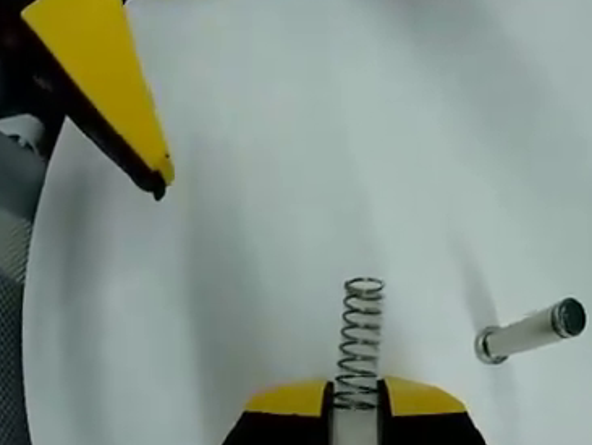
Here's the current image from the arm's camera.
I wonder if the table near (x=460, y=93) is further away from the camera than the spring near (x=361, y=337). yes
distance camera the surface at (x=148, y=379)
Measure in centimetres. ~13.0 centimetres
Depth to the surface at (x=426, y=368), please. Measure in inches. ~4.8 inches
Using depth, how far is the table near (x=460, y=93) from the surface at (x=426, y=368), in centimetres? ~16.9 centimetres
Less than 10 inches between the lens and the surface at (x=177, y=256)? yes
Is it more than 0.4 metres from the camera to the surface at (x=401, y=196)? no
